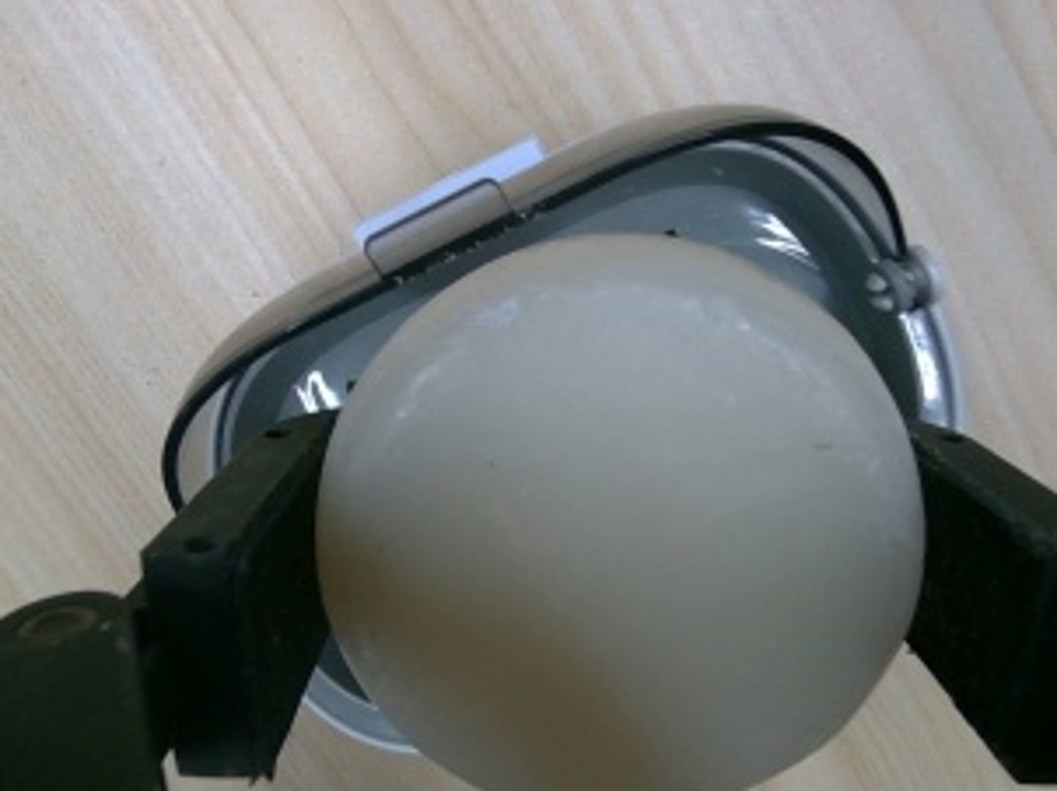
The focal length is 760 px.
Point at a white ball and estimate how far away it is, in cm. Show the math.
Location: (621, 498)
Endpoints: (320, 525), (922, 525)
Size in pixels = 922 − 320 = 602 px
Physical size ≈ 6.2 cm
Depth = focal length × physical size / size in pixels = 760 × 6.2 / 602 = 7.8 cm
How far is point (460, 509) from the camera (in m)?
0.07
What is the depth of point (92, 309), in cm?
17.1
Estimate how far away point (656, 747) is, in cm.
8.0
